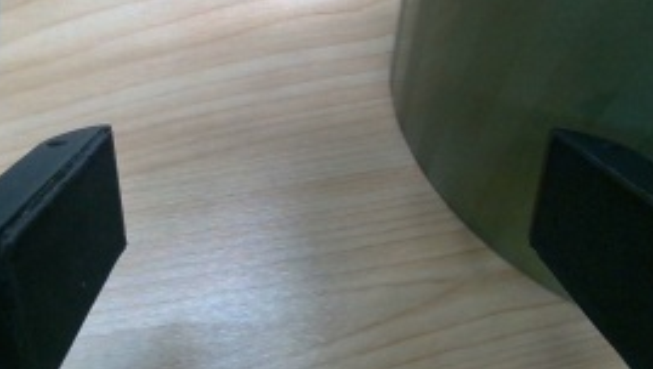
By my estimate, point (239, 292) is 14cm from the camera.
Point (224, 222) sits 15cm from the camera.
From the lens, point (389, 192) is about 15cm away.
Point (479, 13) appears at a camera distance of 11cm.
